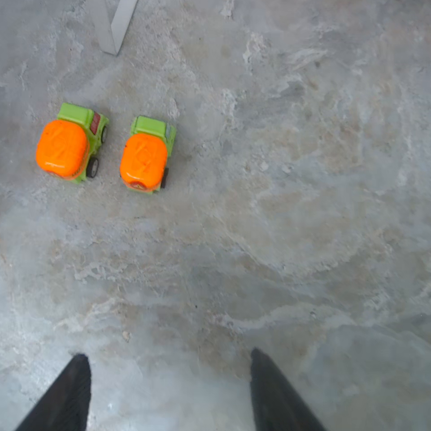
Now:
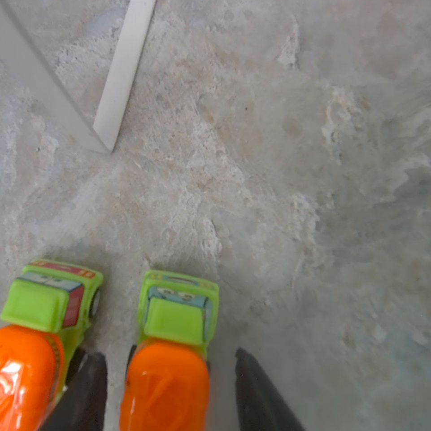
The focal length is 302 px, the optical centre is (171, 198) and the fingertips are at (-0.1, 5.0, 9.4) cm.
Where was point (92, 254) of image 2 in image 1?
[102, 112]
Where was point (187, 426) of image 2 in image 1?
[153, 166]
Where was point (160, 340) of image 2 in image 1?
[142, 132]
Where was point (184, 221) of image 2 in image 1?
[158, 98]
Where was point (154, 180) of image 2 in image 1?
[142, 74]
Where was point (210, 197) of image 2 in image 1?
[174, 86]
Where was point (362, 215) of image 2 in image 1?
[261, 103]
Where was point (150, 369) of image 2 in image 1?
[137, 139]
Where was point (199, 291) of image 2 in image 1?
[165, 123]
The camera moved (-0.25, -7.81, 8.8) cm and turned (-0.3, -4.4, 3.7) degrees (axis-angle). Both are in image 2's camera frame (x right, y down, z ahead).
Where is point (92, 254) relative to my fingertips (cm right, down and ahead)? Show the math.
In image 1: (102, 112)
Lens distortion: small, but non-square pixels can throw off triangulation
Depth by eye ≈ 12.8 cm
Right of the camera ≈ -3.3 cm
Down from the camera ≈ 2.2 cm
Offset = (right, down, depth) - fingertips = (-3.3, 2.2, 12.8) - (-0.1, 5.0, 9.4) = (-3.2, -2.8, 3.4) cm
Between the fingers? no
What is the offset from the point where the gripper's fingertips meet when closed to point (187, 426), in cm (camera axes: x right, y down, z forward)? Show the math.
In image 1: (153, 166)
Lens distortion: small
Corrected for the turn = (153, 166) rotated by (0.3, 4.4, -3.7) degrees = (174, 165)
Disparity in y = 165 - 426 = -261 px
Pixels from centre = 165 - 198 = -33 px
Depth = (focal length × move down - pixels from centre × move ahead) / disparity = (302 × (-7.81) - (-33) × 8.8) / (-261) = (-2358.62 - (-290.4)) / (-261) = -2068.22 / (-261) = 7.9 cm
Right of the camera ≈ 0.5 cm
Down from the camera ≈ 5.6 cm
Offset = (right, down, depth) - fingertips = (0.5, 5.6, 7.9) - (-0.1, 5.0, 9.4) = (0.6, 0.6, -1.5) cm
Between the fingers? yes
